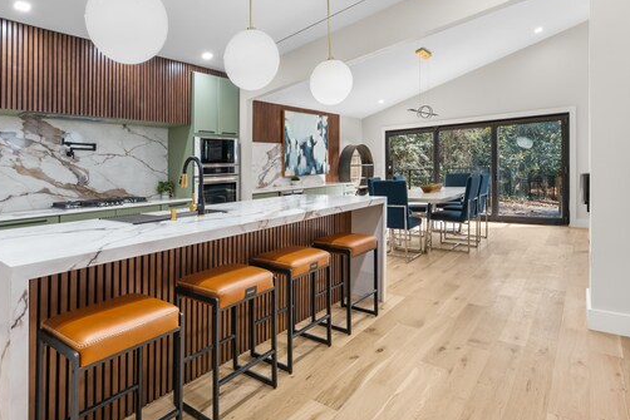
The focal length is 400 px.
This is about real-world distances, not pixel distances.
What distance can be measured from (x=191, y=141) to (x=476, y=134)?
6.33 m

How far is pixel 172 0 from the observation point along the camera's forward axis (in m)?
3.25

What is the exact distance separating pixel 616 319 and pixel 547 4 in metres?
4.87

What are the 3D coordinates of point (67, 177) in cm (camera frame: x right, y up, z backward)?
(-248, 33, -379)

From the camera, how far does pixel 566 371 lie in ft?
7.62

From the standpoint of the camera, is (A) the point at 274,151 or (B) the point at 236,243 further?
(A) the point at 274,151

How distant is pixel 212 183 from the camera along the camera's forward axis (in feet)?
15.5

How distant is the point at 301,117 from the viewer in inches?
302

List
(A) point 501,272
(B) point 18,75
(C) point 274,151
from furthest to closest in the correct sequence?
(C) point 274,151 > (A) point 501,272 > (B) point 18,75

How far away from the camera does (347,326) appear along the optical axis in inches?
111

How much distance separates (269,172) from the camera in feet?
22.7

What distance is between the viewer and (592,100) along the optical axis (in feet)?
9.52

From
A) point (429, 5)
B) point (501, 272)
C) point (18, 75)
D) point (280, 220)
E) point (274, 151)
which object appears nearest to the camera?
point (280, 220)

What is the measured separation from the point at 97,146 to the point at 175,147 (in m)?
0.90

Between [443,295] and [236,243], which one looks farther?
[443,295]

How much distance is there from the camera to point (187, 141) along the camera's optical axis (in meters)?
4.48

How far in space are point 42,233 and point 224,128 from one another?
3.43 meters

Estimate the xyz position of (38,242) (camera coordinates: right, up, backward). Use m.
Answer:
(-1.04, -0.12, -1.42)

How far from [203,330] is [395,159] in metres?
8.11

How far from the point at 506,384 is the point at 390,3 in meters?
3.42

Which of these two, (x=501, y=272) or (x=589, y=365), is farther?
(x=501, y=272)

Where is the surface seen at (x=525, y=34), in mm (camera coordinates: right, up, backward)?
(3537, 2977, -7070)

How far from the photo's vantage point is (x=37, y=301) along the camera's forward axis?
1.44 meters
